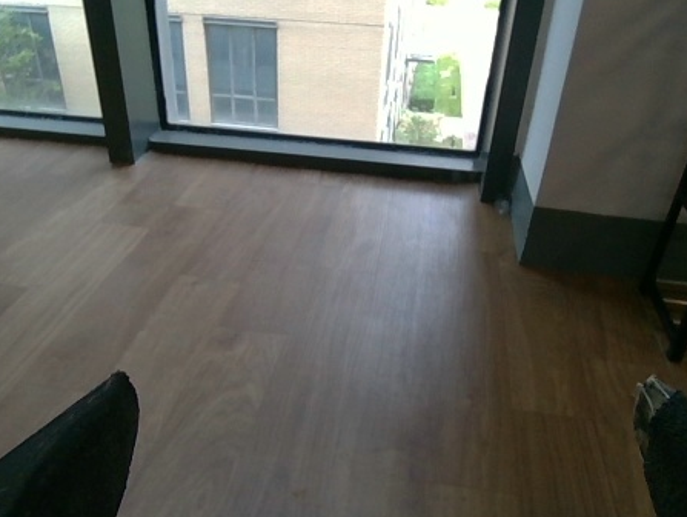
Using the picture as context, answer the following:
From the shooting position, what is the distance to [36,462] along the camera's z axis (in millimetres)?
74

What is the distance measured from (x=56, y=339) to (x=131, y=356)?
0.121m

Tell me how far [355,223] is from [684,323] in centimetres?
57.8

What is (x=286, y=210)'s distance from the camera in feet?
4.008

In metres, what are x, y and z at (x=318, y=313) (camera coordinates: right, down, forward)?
(-0.038, 0.083, 0.938)

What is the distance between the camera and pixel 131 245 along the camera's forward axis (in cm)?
108.5

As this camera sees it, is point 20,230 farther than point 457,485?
Yes

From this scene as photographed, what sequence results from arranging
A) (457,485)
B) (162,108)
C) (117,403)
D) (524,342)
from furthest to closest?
(162,108) > (524,342) > (457,485) > (117,403)

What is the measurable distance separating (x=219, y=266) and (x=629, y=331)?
65.6 centimetres

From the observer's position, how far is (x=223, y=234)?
3.700 ft

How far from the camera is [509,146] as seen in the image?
49.50 inches

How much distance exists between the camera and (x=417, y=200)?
4.221 feet

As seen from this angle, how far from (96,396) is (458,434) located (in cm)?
70.9

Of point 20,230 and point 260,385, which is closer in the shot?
point 260,385

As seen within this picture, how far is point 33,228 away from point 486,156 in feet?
3.021

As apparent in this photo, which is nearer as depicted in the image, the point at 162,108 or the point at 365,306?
the point at 365,306

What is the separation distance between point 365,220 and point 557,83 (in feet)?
1.383

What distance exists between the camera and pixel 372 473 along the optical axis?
0.698m

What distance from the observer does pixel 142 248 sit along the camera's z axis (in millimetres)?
1081

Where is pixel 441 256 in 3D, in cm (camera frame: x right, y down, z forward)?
(17.4, -0.4, 109.8)

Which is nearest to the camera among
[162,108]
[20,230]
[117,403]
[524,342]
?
[117,403]

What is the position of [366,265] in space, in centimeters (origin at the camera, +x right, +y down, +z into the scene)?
(3.9, 1.2, 105.8)

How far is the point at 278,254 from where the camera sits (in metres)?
1.076
